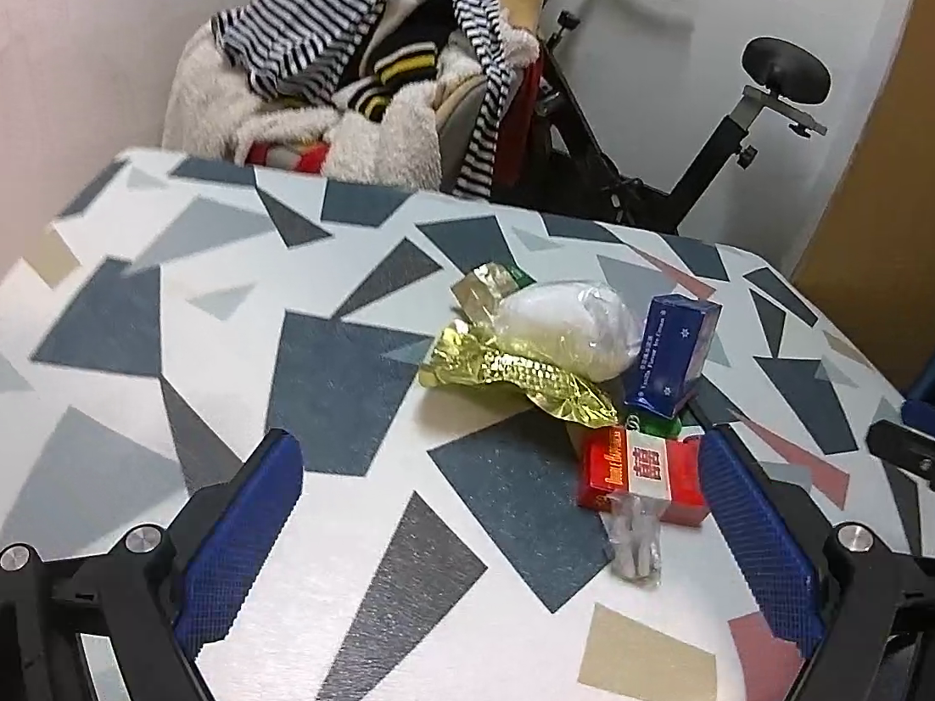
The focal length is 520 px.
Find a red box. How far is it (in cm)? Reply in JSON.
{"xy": [624, 461], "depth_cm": 31.2}
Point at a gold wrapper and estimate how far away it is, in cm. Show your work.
Pixel: (464, 357)
Endpoints: (430, 350), (605, 394)
Apparent size = √((605 − 430)² + (394 − 350)²) = 180 px
Physical size ≈ 12.7 cm
Distance from the camera = focal length × physical size / apparent size = 520 × 12.7 / 180 = 36.7 cm
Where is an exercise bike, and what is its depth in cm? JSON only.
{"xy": [577, 181], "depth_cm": 114.2}
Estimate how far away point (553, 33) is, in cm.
115.4
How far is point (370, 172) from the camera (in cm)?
72.8
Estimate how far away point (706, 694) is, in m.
0.202
